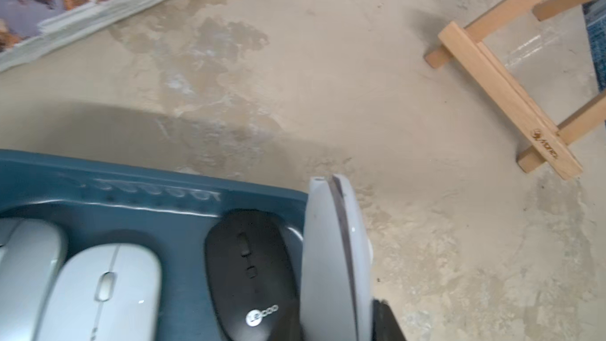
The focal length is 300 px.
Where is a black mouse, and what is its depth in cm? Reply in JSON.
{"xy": [247, 280], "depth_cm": 21.0}
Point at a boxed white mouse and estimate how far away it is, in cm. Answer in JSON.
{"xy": [99, 313], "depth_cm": 18.1}
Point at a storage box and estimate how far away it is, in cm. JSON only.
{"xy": [54, 183], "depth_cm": 19.5}
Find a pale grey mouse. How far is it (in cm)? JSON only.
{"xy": [332, 256], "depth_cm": 8.4}
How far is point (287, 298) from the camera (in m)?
0.213
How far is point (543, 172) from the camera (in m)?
0.365
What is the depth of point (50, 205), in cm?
20.7
